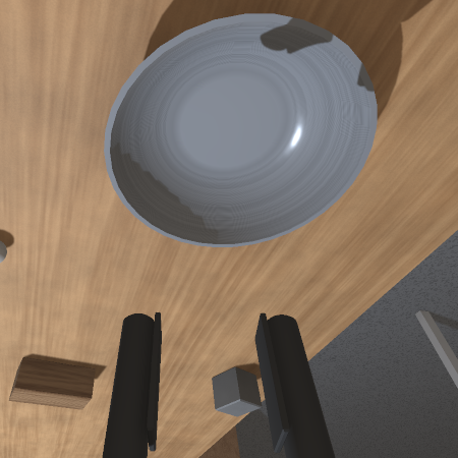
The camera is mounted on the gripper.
How far away along the pointing direction is the bowl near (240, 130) from the gripper fingertips? 12.9 centimeters.
How much left-right adjustment before the fingers are lined up with the bowl? 2.5 centimeters to the right.
gripper to the block near (53, 384): go left or go right? Left.
